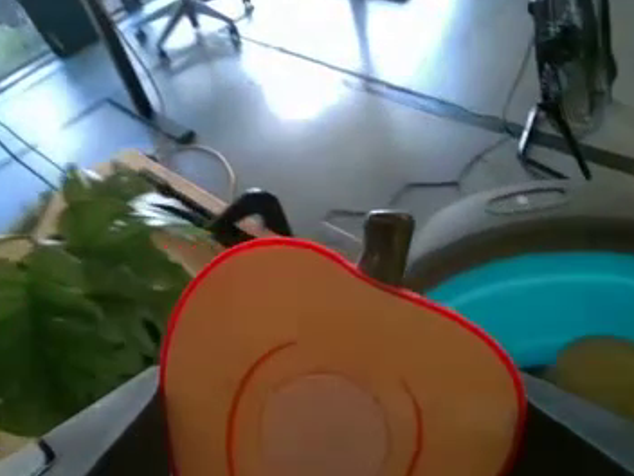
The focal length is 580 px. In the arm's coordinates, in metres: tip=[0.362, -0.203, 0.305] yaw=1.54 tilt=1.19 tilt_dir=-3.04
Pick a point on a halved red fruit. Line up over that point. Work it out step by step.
Halved red fruit: pixel (334, 410)
Where the gripper would land: (336, 384)
Error right in the picture ≈ 0.002 m
Error up in the picture ≈ -0.016 m
Picture right, in the arm's axes = (cos(yaw), sin(yaw)) = (cos(1.54), sin(1.54)) = (0.031, 1.000)
Picture up, in the arm's axes = (-sin(yaw), cos(yaw)) = (-1.000, 0.031)
Move = error right × picture right + error up × picture up = 0.002 × (0.031, 1.000) + (-0.016) × (-1.000, 0.031) = (0.016, 0.002) m
Goal = tip + move = (0.362, -0.203) + (0.016, 0.002) = (0.378, -0.201) m
Distance to move = √(0.016² + 0.002²) = 0.016 m
Lined up already (within 0.02 m)? 0.016 < 0.02, so yes
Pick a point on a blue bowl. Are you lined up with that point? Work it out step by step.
Blue bowl: pixel (629, 312)
Where the gripper would land: (336, 384)
Error right in the picture ≈ 0.102 m
Error up in the picture ≈ 0.100 m
Picture right, in the arm's axes = (cos(yaw), sin(yaw)) = (cos(1.54), sin(1.54)) = (0.031, 1.000)
Picture up, in the arm's axes = (-sin(yaw), cos(yaw)) = (-1.000, 0.031)
Move = error right × picture right + error up × picture up = 0.102 × (0.031, 1.000) + 0.100 × (-1.000, 0.031) = (-0.097, 0.105) m
Goal = tip + move = (0.362, -0.203) + (-0.097, 0.105) = (0.265, -0.098) m
Distance to move = √((-0.097)² + 0.105²) = 0.143 m
Lined up (within 0.02 m)? 0.143 ≥ 0.02, so no
